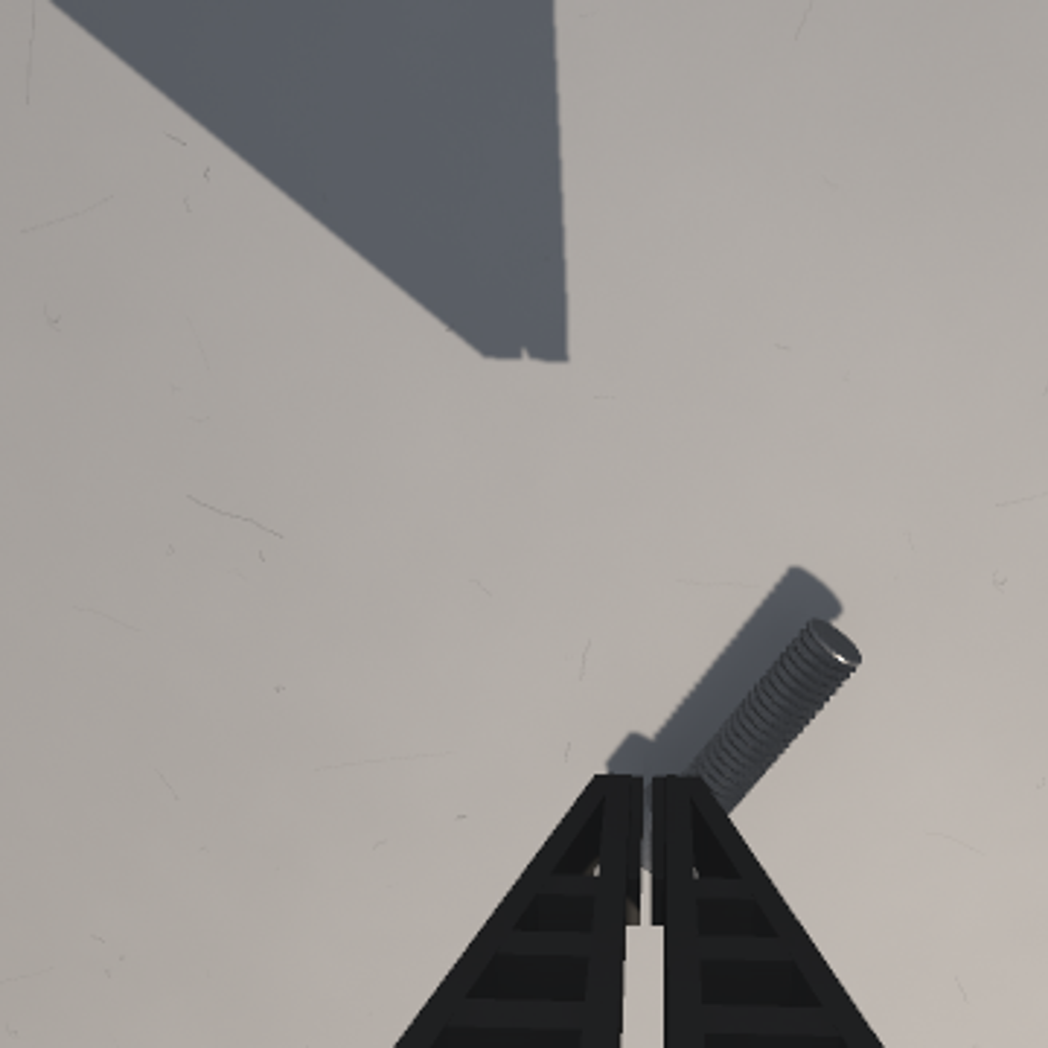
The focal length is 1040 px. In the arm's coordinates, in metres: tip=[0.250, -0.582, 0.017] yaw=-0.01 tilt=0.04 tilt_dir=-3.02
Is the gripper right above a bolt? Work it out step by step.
Bolt: pixel (769, 717)
Spot straight below the gripper: (666, 574)
Error right in the picture ≈ 0.019 m
Error up in the picture ≈ -0.021 m
Picture right, in the arm's axes = (cos(yaw), sin(yaw)) = (cos(-0.01), sin(-0.01)) = (1.000, -0.010)
Picture up, in the arm's axes = (-sin(yaw), cos(yaw)) = (0.010, 1.000)
Move = error right × picture right + error up × picture up = 0.019 × (1.000, -0.010) + (-0.021) × (0.010, 1.000) = (0.019, -0.021) m
New position = tip + move = (0.250, -0.582) + (0.019, -0.021) = (0.269, -0.603) m
Distance to move = √(0.019² + (-0.021)²) = 0.028 m
Lined up (within 0.02 m)? 0.028 ≥ 0.02, so no
